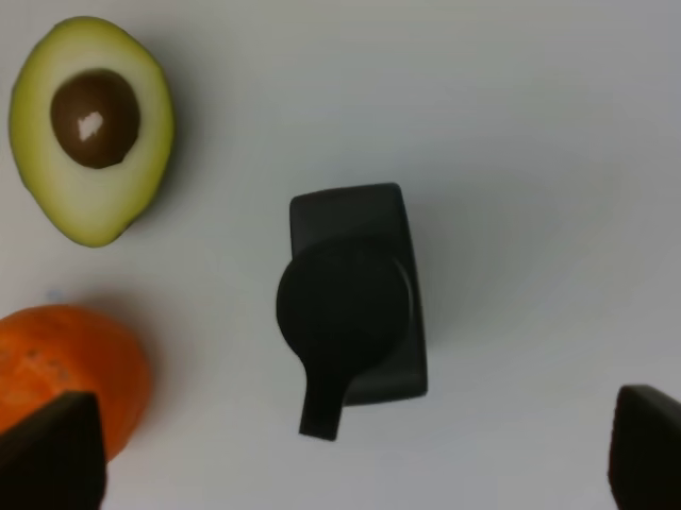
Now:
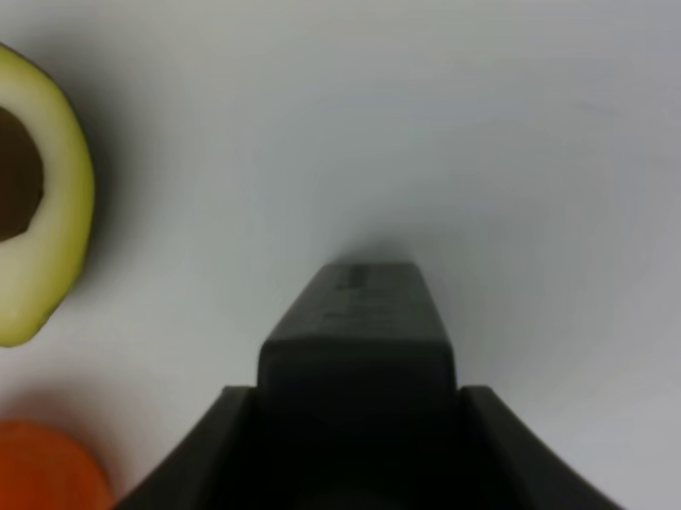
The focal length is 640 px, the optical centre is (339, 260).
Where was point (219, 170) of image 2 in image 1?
[258, 141]
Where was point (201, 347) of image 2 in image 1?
[230, 271]
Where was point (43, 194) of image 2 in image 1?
[137, 137]
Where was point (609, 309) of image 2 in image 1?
[532, 261]
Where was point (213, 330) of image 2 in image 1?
[240, 259]
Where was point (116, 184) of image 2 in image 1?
[181, 146]
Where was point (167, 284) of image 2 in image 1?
[210, 222]
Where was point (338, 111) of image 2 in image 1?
[348, 105]
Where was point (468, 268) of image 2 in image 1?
[433, 224]
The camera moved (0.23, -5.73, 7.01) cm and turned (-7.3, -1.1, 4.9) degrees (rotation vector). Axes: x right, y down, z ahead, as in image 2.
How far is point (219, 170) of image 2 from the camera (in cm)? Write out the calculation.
Same point in image 1: (258, 141)
Lens distortion: small
Without the rotation = (258, 141) rotated by (7.3, 1.1, -4.9) degrees = (254, 62)
Disparity in y = 62 − 170 = -108 px
Pixels from centre = 62 − 260 = -198 px
Depth = (focal length × move down − pixels from centre × move ahead) / disparity = (640 × (-5.73) − (-198) × 7.01) / (-108) = (-3667.2 − (-1387.98)) / (-108) = -2279.22 / (-108) = 21.1 cm
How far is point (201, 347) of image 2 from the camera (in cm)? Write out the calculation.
Same point in image 1: (230, 271)
Lens distortion: small
Without the rotation = (230, 271) rotated by (7.3, 1.1, -4.9) degrees = (240, 198)
Disparity in y = 198 − 347 = -149 px
Pixels from centre = 198 − 260 = -62 px
Depth = (focal length × move down − pixels from centre × move ahead) / disparity = (640 × (-5.73) − (-62) × 7.01) / (-149) = (-3667.2 − (-434.62)) / (-149) = -3232.58 / (-149) = 21.7 cm
